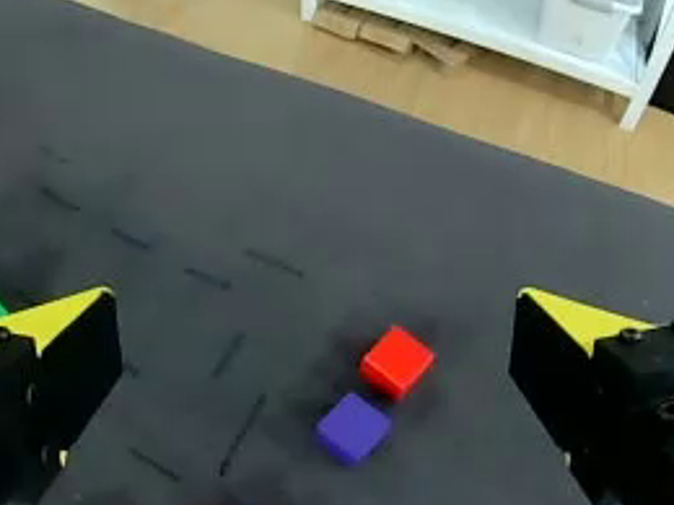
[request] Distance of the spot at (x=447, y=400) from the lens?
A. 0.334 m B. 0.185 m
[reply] A. 0.334 m
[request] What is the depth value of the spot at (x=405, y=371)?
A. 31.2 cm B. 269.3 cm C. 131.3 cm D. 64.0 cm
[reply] A. 31.2 cm
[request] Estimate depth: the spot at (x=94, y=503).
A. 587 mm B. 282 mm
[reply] B. 282 mm
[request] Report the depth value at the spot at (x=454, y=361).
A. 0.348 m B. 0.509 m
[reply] A. 0.348 m
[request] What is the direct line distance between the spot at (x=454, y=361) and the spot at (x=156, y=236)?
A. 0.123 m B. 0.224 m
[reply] B. 0.224 m
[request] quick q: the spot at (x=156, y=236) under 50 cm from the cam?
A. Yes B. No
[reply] A. Yes
